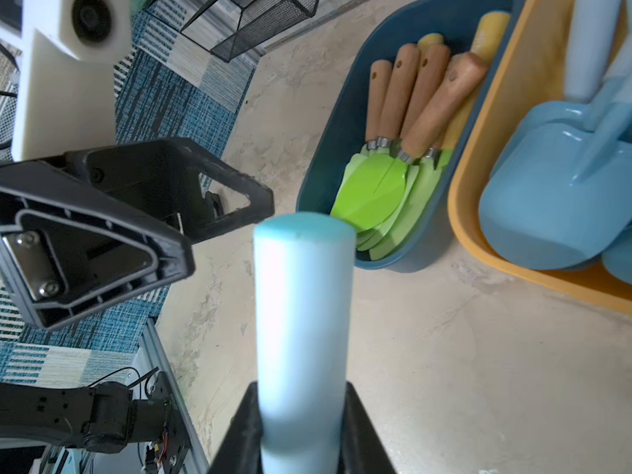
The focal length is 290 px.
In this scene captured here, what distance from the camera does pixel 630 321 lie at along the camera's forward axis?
0.187 metres

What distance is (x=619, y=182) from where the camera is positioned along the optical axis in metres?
0.180

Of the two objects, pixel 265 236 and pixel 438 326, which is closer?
pixel 265 236

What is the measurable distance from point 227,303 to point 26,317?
1.341 ft

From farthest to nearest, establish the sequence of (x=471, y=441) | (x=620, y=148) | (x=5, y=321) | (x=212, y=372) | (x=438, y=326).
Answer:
1. (x=5, y=321)
2. (x=212, y=372)
3. (x=438, y=326)
4. (x=471, y=441)
5. (x=620, y=148)

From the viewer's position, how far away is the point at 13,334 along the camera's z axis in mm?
601

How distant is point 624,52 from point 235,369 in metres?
0.496

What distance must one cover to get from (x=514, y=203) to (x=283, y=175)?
37.4cm

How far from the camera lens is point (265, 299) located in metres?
0.066

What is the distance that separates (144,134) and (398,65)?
62.7 cm

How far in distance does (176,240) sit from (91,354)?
0.834m

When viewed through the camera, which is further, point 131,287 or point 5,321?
point 5,321

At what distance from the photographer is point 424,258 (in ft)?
0.861

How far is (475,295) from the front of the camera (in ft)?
0.813

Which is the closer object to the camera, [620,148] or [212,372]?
[620,148]

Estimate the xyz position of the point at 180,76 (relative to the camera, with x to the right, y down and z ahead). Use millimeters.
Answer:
(-332, -366, 702)

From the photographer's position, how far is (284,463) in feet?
0.236

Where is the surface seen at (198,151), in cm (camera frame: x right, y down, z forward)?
(-7.8, -5.2, 19.0)

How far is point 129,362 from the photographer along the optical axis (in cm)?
76.4

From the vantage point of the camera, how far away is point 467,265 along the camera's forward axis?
260 millimetres

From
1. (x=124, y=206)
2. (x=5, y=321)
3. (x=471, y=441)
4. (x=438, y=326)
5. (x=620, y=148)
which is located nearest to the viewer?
(x=124, y=206)

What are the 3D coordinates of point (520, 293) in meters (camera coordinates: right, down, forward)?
(0.150, 0.039, 0.228)

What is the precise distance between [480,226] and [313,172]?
0.624ft
